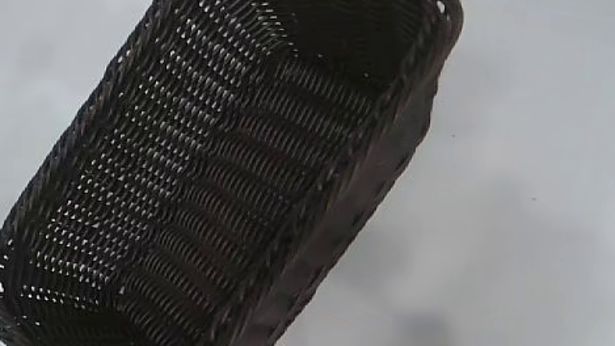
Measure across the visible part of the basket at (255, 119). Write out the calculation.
Actual span ~ 17.6 cm
Opposite edges: (92, 94), (335, 261)
Span in pixels = sqrt((335 - 92)**2 + (261 - 94)**2) = 295 px
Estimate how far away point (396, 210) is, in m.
0.40
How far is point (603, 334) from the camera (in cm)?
32.2
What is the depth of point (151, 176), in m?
0.45
